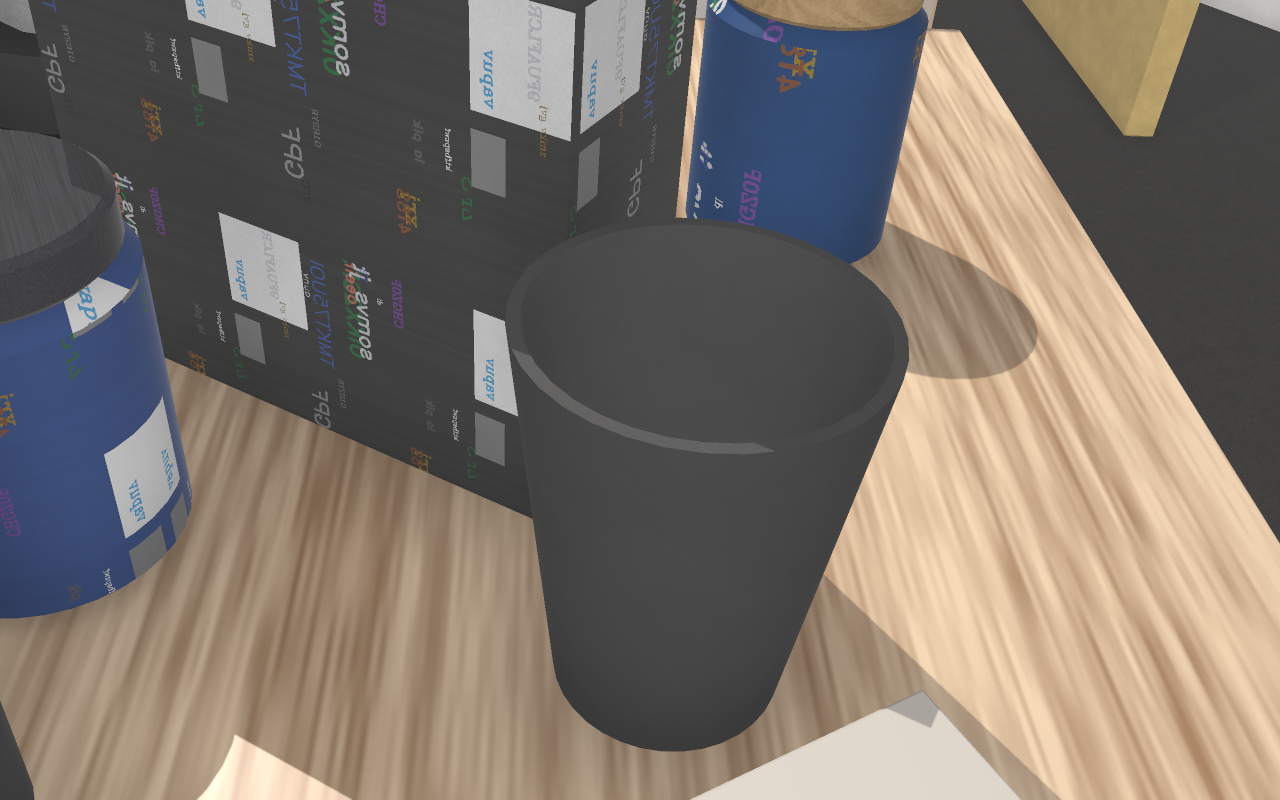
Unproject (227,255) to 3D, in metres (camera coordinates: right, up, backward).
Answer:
(-0.118, 0.041, -0.364)

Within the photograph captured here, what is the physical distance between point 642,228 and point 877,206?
19.7cm

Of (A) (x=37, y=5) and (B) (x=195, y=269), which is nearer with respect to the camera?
(A) (x=37, y=5)

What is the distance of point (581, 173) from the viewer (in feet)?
0.966

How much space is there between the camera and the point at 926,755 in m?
0.223

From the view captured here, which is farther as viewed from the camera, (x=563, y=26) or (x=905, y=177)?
(x=905, y=177)

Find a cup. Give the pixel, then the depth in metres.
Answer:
(683,523), 0.243 metres

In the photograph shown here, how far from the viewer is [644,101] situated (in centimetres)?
31.2

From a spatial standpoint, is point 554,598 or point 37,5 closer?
point 554,598

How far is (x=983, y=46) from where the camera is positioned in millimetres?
3022

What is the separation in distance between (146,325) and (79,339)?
0.025 metres

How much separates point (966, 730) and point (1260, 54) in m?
3.268

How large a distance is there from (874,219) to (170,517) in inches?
10.48

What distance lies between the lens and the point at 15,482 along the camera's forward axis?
0.289 meters

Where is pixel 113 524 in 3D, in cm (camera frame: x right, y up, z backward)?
(-12.9, -3.1, -31.3)

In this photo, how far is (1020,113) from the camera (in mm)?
2745

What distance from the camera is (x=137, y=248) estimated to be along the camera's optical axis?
305 millimetres

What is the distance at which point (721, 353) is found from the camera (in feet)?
1.010
